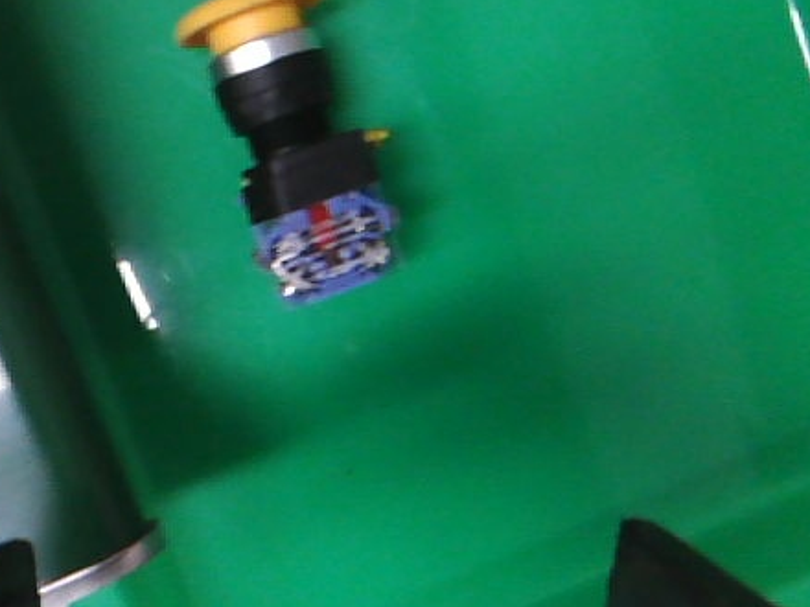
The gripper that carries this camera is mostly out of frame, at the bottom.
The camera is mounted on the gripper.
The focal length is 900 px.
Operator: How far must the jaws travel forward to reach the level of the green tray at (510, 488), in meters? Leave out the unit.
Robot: 0.136
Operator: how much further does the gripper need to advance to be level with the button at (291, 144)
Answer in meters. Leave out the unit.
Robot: 0.131
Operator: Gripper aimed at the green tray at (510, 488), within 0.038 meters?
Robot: No.
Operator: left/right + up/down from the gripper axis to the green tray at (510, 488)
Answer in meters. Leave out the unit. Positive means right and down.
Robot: 0.051, 0.058
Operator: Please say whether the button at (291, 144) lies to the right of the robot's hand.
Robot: No.
